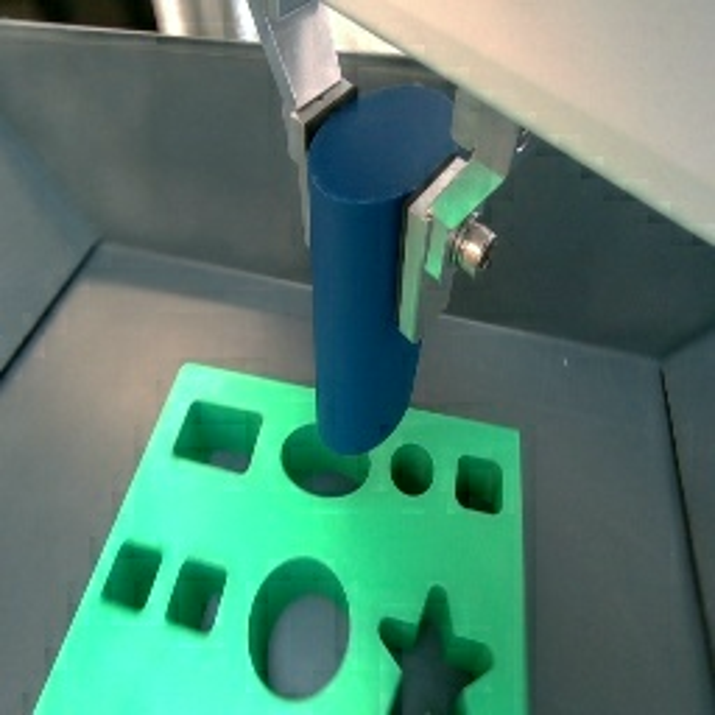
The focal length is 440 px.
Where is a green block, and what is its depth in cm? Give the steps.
Pixel: (222, 526)
Endpoints: (107, 540), (520, 540)
Size in pixels = 520 - 107 = 413 px
True size ≈ 23.4 cm
Distance = focal length × true size / size in pixels = 440 × 23.4 / 413 = 24.9 cm
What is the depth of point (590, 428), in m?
0.327
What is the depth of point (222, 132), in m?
0.368
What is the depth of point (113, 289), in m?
0.422
